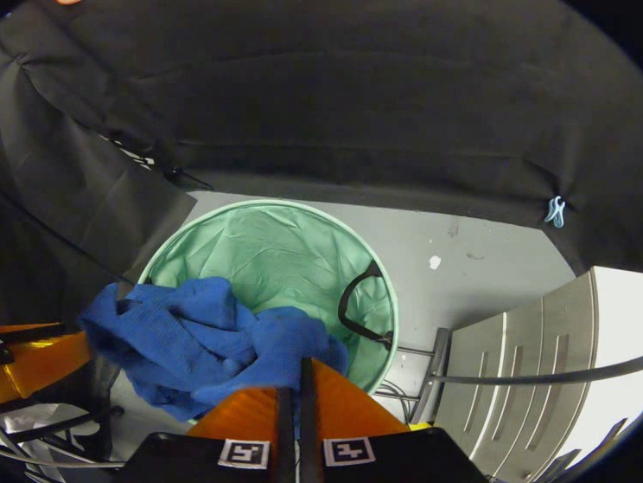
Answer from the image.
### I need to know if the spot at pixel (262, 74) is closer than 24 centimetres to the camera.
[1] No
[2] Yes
[1] No

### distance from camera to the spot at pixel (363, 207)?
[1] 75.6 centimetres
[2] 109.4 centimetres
[2] 109.4 centimetres

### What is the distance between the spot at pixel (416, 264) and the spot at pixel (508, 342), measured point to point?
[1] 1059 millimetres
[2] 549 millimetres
[2] 549 millimetres

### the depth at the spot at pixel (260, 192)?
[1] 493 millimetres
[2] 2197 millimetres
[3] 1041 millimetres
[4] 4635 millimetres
[3] 1041 millimetres

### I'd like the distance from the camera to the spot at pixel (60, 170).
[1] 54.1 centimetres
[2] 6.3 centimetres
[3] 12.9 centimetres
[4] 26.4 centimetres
[1] 54.1 centimetres

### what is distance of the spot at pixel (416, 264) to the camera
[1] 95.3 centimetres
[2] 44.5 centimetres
[1] 95.3 centimetres

